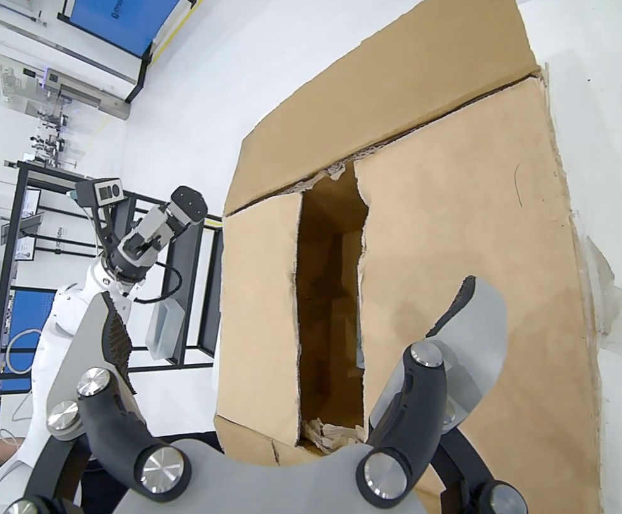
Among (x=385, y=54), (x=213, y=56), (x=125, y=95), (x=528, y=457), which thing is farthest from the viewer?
(x=125, y=95)

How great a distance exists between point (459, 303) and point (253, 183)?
0.932 feet

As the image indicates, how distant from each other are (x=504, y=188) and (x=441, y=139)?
5.2cm

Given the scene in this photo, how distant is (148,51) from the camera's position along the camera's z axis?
12.223 ft

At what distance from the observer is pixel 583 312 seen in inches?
5.48

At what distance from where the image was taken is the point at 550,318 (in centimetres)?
14.6

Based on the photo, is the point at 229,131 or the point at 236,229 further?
the point at 229,131

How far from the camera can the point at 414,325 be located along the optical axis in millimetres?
194

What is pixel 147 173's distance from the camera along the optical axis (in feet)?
10.537

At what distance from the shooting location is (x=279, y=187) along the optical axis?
30.3 centimetres

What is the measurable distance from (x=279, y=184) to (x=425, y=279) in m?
0.176

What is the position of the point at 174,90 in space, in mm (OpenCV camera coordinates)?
(-1446, -1726, 3019)

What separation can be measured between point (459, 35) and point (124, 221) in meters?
1.355

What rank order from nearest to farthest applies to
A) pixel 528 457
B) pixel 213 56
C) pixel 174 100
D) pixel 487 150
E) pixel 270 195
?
pixel 528 457 < pixel 487 150 < pixel 270 195 < pixel 213 56 < pixel 174 100

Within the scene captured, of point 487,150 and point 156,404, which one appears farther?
point 156,404

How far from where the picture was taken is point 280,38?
1.873 metres

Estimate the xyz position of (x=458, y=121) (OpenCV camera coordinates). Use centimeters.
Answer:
(9.0, -8.4, 19.4)

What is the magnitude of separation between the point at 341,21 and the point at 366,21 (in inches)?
7.66

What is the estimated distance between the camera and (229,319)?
0.334 m

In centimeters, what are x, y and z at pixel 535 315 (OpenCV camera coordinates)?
(10.8, 2.9, 15.0)

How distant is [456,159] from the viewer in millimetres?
193

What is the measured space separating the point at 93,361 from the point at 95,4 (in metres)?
4.489

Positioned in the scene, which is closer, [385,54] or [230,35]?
[385,54]
